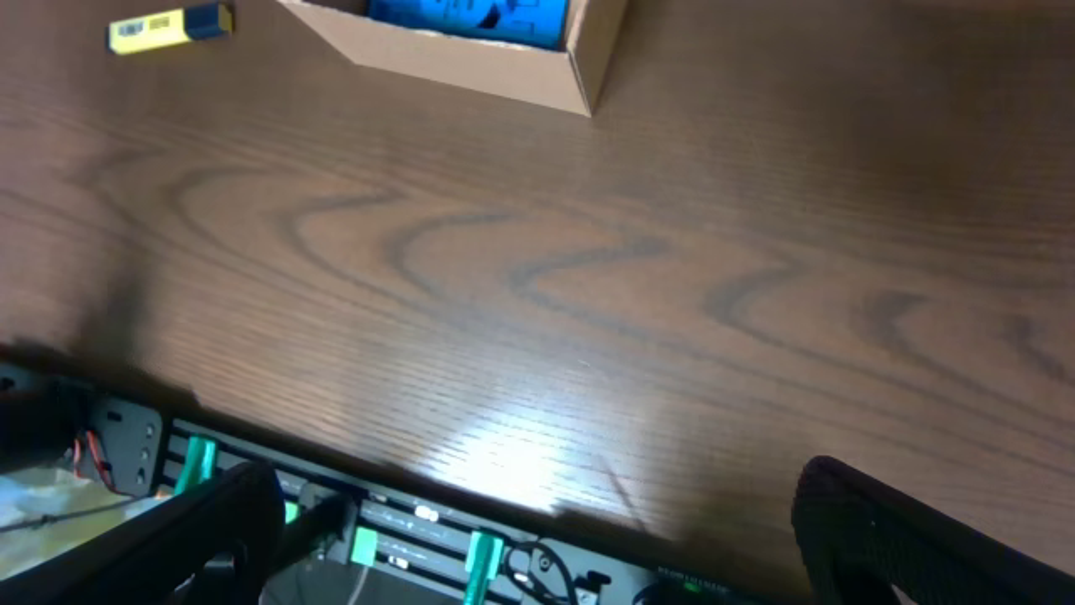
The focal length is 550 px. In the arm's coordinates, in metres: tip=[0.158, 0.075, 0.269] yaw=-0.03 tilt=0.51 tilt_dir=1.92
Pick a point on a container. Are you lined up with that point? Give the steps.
Container: pixel (487, 61)
Going straight down, the gripper lands at: (619, 370)
Error right in the image ≈ -0.076 m
Error up in the image ≈ 0.192 m
Image right, in the arm's axes = (cos(yaw), sin(yaw)) = (cos(-0.03), sin(-0.03)) = (1.000, -0.030)
Image up, in the arm's axes = (-sin(yaw), cos(yaw)) = (0.030, 1.000)
Move = error right · image right + error up · image up = -0.076 · (1.000, -0.030) + 0.192 · (0.030, 1.000) = (-0.070, 0.194) m
New position = tip + move = (0.158, 0.075) + (-0.070, 0.194) = (0.088, 0.269) m
Distance to move = √((-0.070)² + 0.194²) = 0.206 m
Lined up (within 0.02 m)? 0.206 ≥ 0.02, so no
